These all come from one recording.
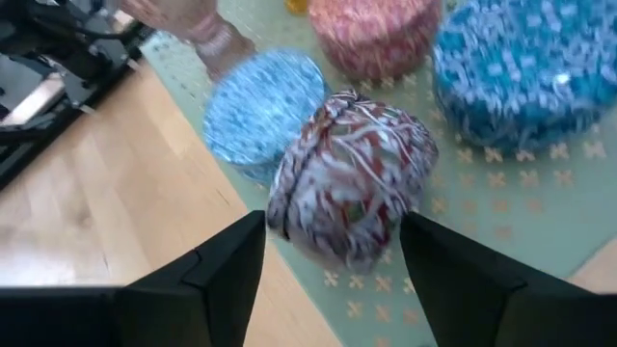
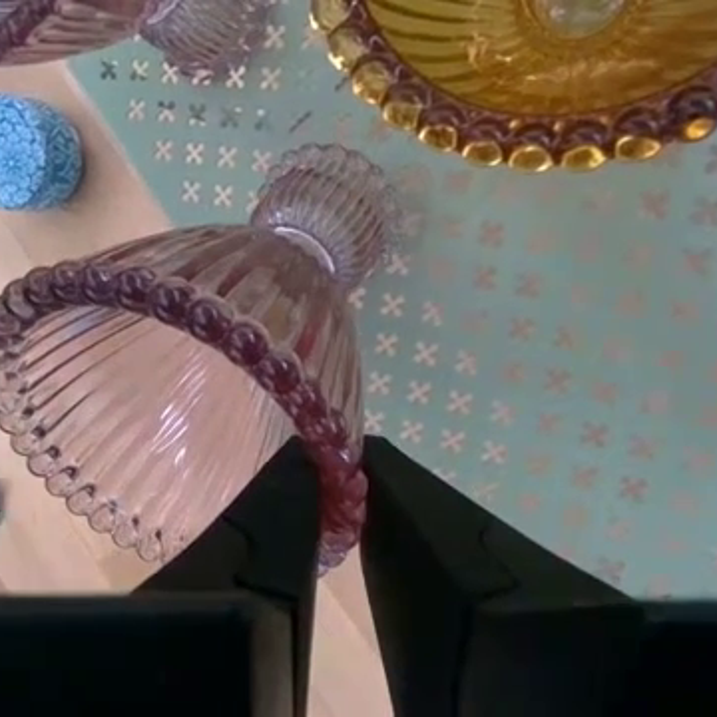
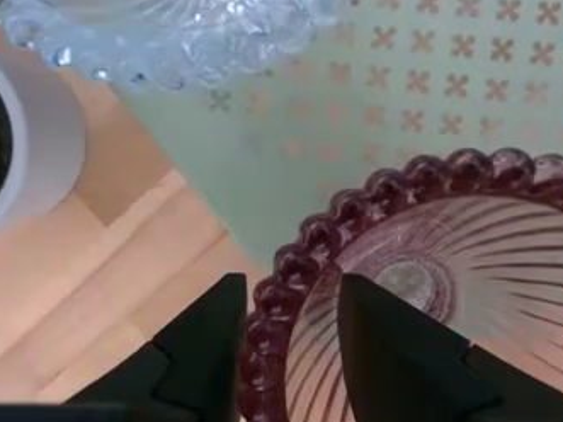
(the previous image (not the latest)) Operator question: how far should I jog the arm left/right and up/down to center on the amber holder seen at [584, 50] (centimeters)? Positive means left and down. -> (-2.6, -6.3)
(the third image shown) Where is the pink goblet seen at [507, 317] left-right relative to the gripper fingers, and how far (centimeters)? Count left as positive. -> -4.9
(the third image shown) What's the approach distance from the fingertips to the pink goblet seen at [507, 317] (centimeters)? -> 0.9
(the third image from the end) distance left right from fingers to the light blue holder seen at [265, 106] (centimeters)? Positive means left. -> +2.9
